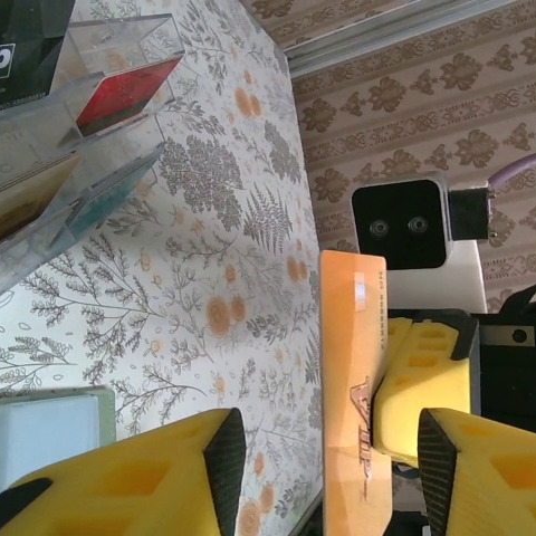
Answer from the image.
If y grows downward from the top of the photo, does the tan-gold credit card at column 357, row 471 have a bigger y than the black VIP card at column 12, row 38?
Yes.

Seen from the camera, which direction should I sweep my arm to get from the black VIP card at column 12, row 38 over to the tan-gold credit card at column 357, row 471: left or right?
Right.

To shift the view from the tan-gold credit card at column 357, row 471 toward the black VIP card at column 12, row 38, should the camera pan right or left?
Left.

